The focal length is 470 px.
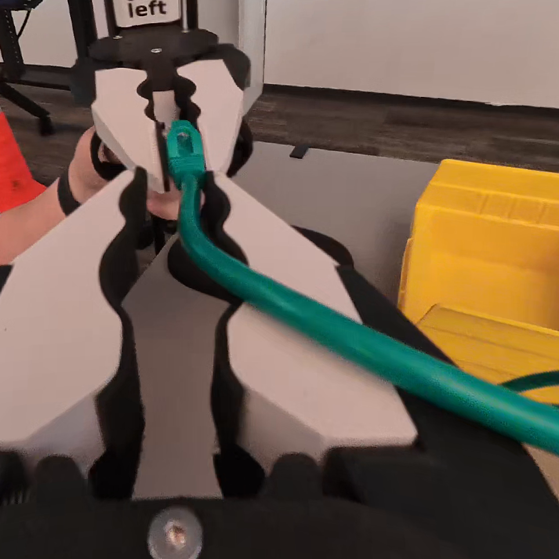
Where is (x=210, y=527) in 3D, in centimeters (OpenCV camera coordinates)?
(-0.9, 2.6, 5.5)

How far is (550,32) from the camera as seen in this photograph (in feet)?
7.980

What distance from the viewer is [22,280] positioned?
0.277ft

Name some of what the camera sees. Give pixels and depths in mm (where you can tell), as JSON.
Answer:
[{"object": "cord", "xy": [379, 360]}, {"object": "yellow bin", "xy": [518, 251], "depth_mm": 519}, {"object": "green boot", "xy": [181, 146], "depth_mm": 148}]

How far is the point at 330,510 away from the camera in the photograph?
59 millimetres

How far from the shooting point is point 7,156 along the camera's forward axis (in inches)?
63.64

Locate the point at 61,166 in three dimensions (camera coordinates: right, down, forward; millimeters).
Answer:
(-1070, -555, 2053)

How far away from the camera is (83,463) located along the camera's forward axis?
74 millimetres

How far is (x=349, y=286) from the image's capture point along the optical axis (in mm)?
96

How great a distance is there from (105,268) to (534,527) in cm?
7.5

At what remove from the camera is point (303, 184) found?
25.07 inches

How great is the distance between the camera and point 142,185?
0.121m
